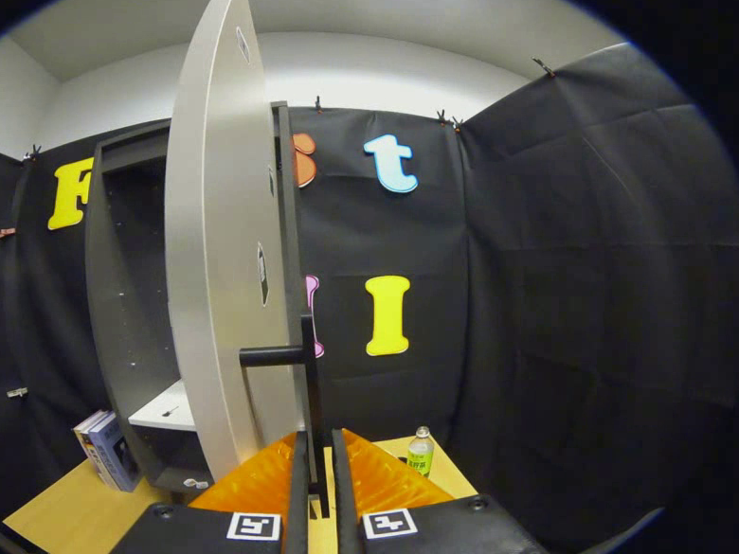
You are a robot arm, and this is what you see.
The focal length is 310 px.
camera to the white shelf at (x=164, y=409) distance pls 21.0 centimeters
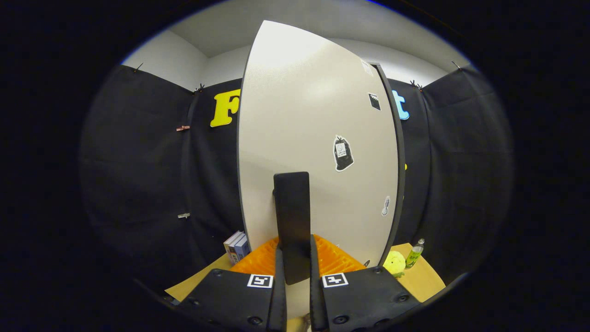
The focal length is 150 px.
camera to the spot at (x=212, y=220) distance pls 43.7 centimeters
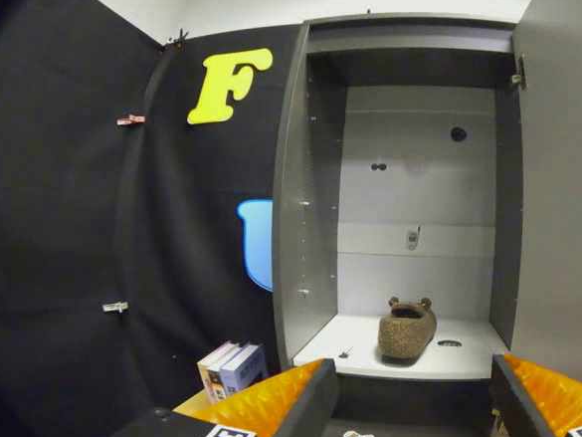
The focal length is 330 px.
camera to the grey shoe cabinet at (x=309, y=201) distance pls 56.6 centimeters
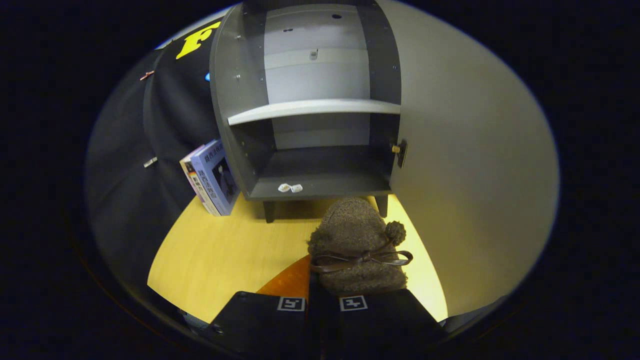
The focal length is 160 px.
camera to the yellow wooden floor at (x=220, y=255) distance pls 32.8 centimeters
